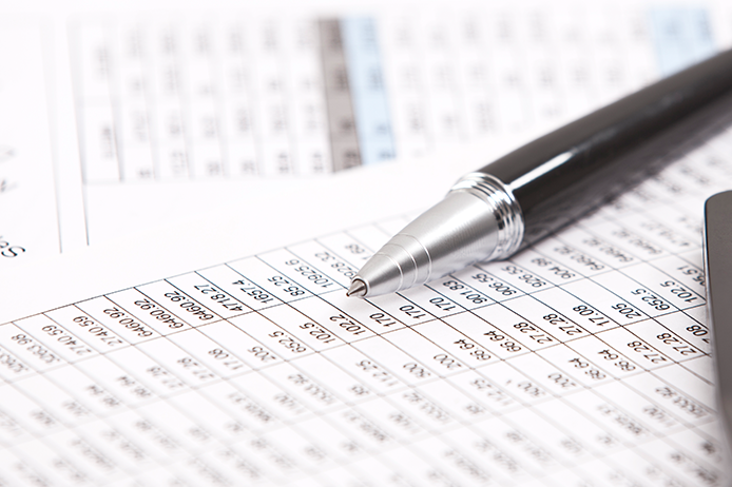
- How long would a straight line from the spot at pixel (168, 22) to the silver pen grip at (447, 237) be? Round it. Tell me briefly.
- roughly 11 centimetres
- Give me the depth of the black ballpoint pen. Round it. Tell me briefly.
- Maybe 26 centimetres.
- Taking depth into account, what's the distance between the black ballpoint pen at (573, 171) and the spot at pixel (432, 337)? Round it. Tell me briefly.
- Around 4 centimetres, point to point.
- What's the straight distance from the spot at pixel (116, 348) over to the spot at pixel (420, 194)? Round it. Answer in a sentence.
- My estimate is 7 centimetres.
- camera to the silver pen grip distance pls
Round it. Tell me briefly.
- 24 centimetres or so.
- Which one is more distant from the lens: the spot at pixel (420, 194) or the spot at pixel (168, 22)? Tell me briefly.
- the spot at pixel (168, 22)
